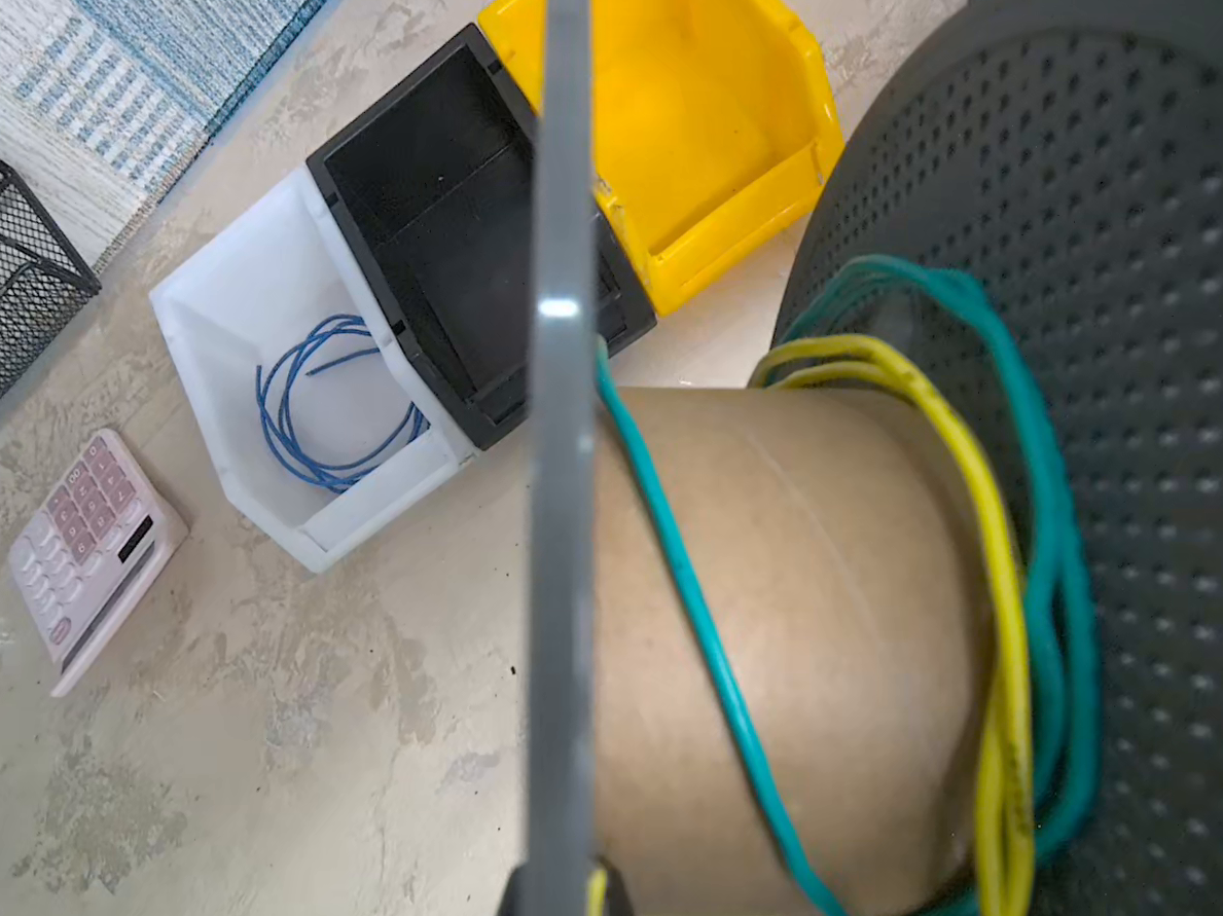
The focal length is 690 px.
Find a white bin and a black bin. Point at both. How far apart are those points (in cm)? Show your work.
White bin: pixel (258, 287), depth ≈ 43.0 cm
Black bin: pixel (423, 176), depth ≈ 44.3 cm
Difference in the image plane ≈ 12.2 cm
Depth difference = 44.3 − 43.0 = 1.3 cm
Straight-line distance = √(difference in the image plane² + depth difference²) = √(12.2² + 1.3²) = 12.3 cm
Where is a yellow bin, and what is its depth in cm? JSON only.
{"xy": [718, 141], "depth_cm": 41.7}
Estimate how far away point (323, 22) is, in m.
0.523
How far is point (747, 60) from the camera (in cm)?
38.0
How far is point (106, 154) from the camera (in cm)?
51.6
